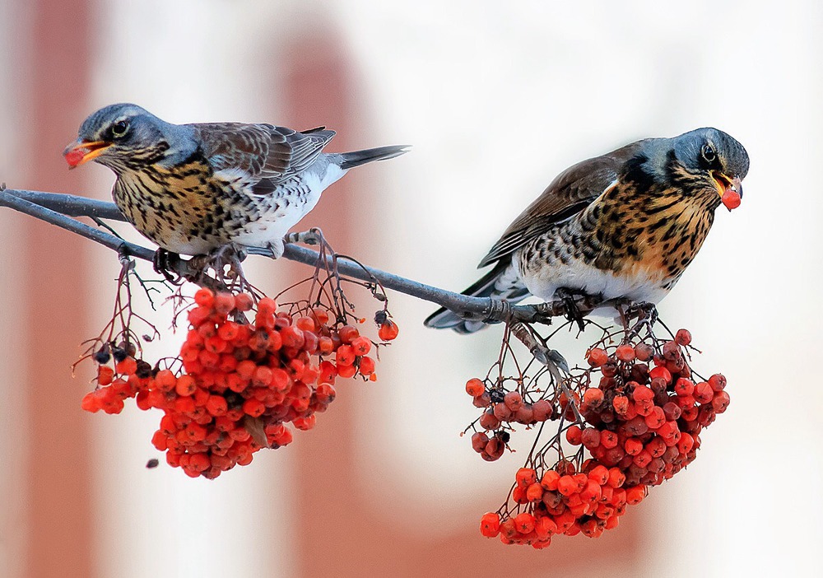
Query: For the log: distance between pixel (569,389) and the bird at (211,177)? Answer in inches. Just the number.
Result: 10.6
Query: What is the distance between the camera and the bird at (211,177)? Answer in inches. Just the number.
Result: 33.3
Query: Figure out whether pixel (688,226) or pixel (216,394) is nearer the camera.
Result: pixel (216,394)
